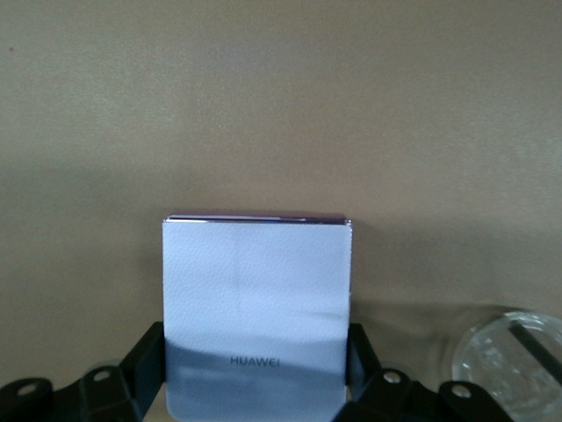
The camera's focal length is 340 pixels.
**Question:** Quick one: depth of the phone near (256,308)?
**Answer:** Close to 13.1 centimetres.

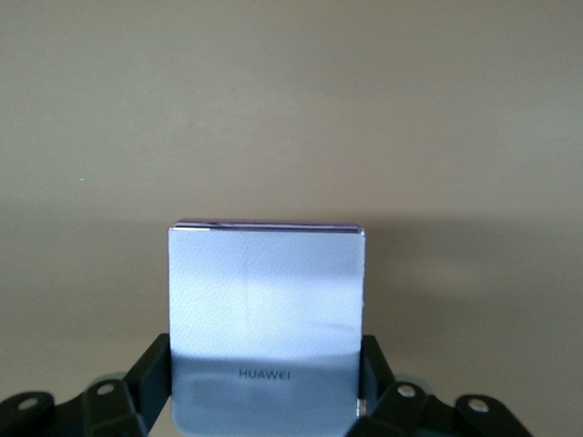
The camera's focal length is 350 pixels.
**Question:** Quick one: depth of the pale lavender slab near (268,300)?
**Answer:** Close to 13.1 centimetres.

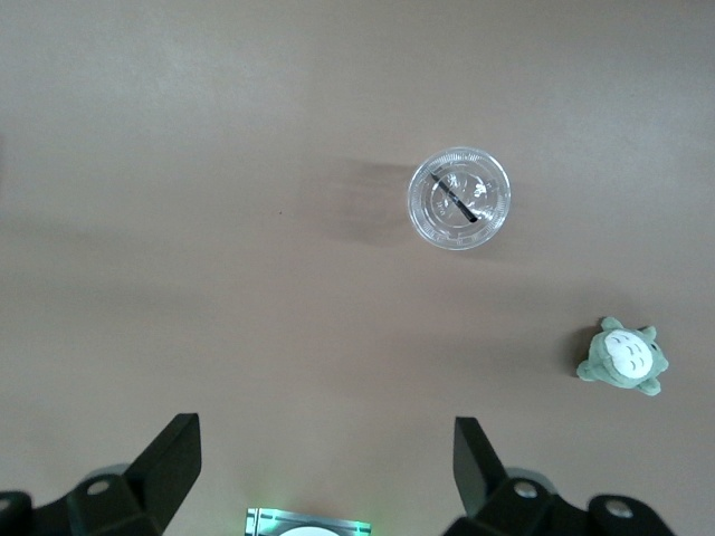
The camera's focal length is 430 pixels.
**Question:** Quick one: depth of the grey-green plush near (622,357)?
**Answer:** Close to 53.3 centimetres.

